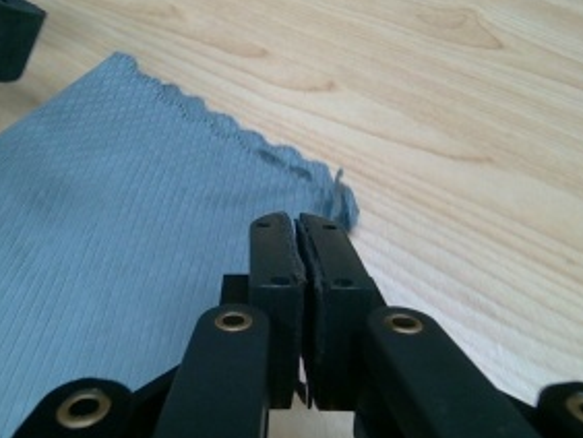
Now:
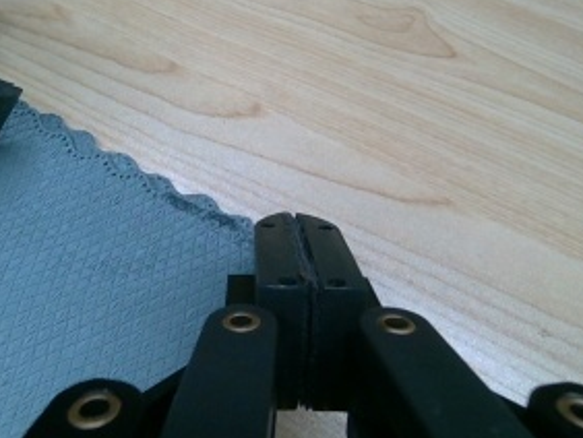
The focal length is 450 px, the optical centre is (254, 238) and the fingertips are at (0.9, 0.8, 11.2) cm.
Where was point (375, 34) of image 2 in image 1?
[432, 29]
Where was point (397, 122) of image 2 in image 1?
[449, 98]
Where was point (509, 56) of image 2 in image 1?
[551, 48]
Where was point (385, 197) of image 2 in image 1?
[437, 154]
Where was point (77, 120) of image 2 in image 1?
[189, 90]
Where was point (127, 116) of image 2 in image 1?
[229, 88]
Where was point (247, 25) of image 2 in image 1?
[324, 22]
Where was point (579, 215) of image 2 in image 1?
out of view
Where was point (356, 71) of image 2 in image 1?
[415, 58]
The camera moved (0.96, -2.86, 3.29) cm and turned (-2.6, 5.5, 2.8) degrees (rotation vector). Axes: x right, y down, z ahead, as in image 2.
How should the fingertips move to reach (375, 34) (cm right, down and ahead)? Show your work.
Same point in image 1: (432, 29)
Lens distortion: small
With the camera's turn undone = (432, 29) rotated by (2.6, -5.5, -2.8) degrees = (376, 3)
Parallax in y = 3 - 34 = -31 px
Pixels from centre = 3 - 238 = -235 px
Depth = (focal length × move down - pixels from centre × move ahead) / parallax = (450 × (-2.86) - (-235) × 3.29) / (-31) = (-1287 - (-773.15)) / (-31) = -513.85 / (-31) = 16.6 cm
Right of the camera = (x - centre x) × depth / focal length = (375 - 254) × 16.6 / 450 = 4.5 cm
Down from the camera = (y - centre y) × depth / focal length = (34 - 238) × 16.6 / 450 = -7.5 cm
From the fingertips = (right, down, depth) - fingertips = (4.5, -7.5, 16.6) - (0.9, 0.8, 11.2) = (3.6, -8.3, 5.4) cm
Between the fingers? no
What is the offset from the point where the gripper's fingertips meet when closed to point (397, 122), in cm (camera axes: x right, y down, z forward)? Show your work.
Same point in image 1: (449, 98)
Lens distortion: small
With the camera's turn undone = (449, 98) rotated by (2.6, -5.5, -2.8) degrees = (395, 72)
Parallax in y = 72 - 122 = -50 px
Pixels from centre = 72 - 238 = -166 px
Depth = (focal length × move down - pixels from centre × move ahead) / parallax = (450 × (-2.86) - (-166) × 3.29) / (-50) = (-1287 - (-546.14)) / (-50) = -740.86 / (-50) = 14.8 cm
Right of the camera = (x - centre x) × depth / focal length = (397 - 254) × 14.8 / 450 = 4.7 cm
Down from the camera = (y - centre y) × depth / focal length = (122 - 238) × 14.8 / 450 = -3.8 cm
From the fingertips = (right, down, depth) - fingertips = (4.7, -3.8, 14.8) - (0.9, 0.8, 11.2) = (3.8, -4.6, 3.6) cm
Between the fingers? no
